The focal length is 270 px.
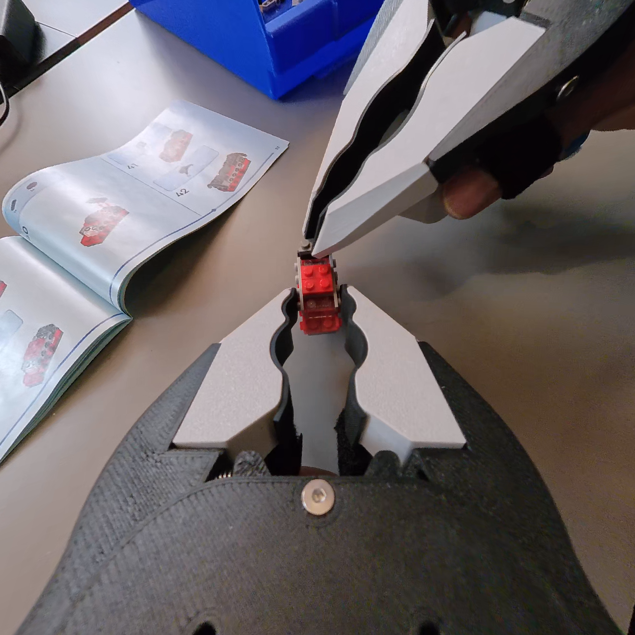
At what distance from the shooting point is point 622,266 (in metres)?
0.163

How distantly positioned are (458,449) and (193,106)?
1.064 feet

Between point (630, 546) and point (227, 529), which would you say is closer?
point (227, 529)

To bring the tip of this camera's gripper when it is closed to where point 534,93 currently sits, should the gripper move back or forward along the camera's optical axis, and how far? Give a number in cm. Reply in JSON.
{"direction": "back", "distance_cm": 7.9}

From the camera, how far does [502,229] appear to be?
0.178 meters

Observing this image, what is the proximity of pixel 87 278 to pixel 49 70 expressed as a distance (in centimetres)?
32.0

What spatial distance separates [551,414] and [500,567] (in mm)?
135

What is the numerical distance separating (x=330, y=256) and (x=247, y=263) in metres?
0.067

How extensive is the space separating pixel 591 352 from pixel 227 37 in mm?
345

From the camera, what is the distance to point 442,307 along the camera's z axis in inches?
6.42

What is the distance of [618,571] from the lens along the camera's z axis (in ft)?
0.381

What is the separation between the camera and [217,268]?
185mm

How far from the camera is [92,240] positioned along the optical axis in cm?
16.7

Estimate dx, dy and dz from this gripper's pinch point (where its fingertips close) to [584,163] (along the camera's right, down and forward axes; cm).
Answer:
(19.2, -9.4, 3.9)

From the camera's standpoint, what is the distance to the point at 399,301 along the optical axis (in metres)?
0.167

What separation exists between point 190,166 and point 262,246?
10.3cm

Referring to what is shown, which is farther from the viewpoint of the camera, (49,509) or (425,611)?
(49,509)

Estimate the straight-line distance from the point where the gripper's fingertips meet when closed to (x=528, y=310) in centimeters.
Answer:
12.6

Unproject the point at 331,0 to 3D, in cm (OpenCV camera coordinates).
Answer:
(1.0, -23.1, 19.4)

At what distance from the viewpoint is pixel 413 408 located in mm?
71

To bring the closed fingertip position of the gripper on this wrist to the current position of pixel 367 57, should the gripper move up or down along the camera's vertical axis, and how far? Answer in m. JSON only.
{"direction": "up", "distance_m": 0.097}

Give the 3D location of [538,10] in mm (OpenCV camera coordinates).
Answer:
(62, -86, 75)

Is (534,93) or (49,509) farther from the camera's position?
(49,509)

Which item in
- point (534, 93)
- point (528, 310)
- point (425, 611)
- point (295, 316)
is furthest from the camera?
point (528, 310)

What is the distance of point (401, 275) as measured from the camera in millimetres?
172

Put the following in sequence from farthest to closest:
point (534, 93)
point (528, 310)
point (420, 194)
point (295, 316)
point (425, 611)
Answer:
point (528, 310) → point (295, 316) → point (420, 194) → point (534, 93) → point (425, 611)

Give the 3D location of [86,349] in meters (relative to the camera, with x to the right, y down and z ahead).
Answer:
(-0.138, 0.019, 0.159)
